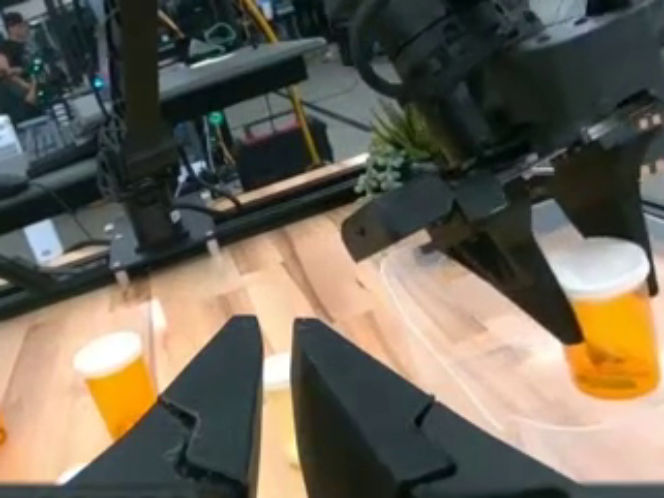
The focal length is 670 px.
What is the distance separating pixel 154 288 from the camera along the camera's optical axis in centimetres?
69.1

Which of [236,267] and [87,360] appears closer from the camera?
[87,360]

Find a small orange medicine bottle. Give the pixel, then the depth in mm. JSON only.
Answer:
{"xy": [615, 331], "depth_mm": 328}

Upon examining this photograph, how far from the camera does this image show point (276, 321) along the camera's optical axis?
0.56 meters

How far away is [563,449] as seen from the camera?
283mm

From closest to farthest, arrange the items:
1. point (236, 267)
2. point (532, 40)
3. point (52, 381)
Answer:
1. point (532, 40)
2. point (52, 381)
3. point (236, 267)

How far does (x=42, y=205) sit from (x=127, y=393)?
714mm

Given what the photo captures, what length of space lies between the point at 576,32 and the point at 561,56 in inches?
0.51

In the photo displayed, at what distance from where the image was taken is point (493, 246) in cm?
31.9

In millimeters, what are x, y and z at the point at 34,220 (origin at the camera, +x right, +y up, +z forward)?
(-484, 46, 1019)

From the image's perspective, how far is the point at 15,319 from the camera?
704mm

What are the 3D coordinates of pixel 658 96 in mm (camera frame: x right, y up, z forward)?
(133, 64, 299)

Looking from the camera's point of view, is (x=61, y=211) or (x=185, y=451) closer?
(x=185, y=451)

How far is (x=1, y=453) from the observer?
46.6 cm

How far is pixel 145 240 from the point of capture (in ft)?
2.42

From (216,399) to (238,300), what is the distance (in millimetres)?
548

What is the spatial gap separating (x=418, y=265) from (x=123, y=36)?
0.33m

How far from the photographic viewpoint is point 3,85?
13.744ft
